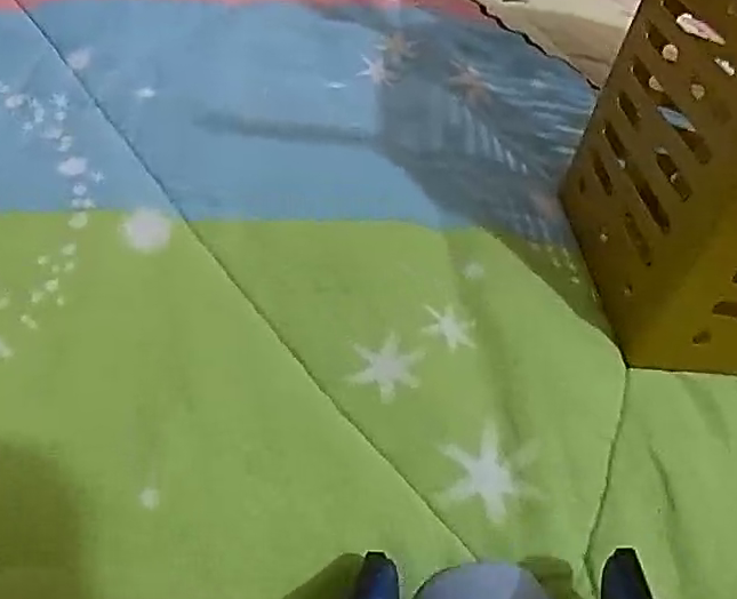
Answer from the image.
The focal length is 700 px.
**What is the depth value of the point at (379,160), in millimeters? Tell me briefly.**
The point at (379,160) has a depth from the camera of 195 mm.

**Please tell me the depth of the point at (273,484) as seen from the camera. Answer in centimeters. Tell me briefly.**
The point at (273,484) appears at a camera distance of 12.7 cm.

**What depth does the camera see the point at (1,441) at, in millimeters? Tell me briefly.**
In this image, the depth of the point at (1,441) is roughly 122 mm.

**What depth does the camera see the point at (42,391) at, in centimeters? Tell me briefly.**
The camera sees the point at (42,391) at a depth of 13.1 cm.

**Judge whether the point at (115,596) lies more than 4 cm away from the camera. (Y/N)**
Y.

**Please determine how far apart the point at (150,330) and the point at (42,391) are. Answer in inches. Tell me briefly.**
distance from the point at (150,330) to the point at (42,391) is roughly 1.0 in

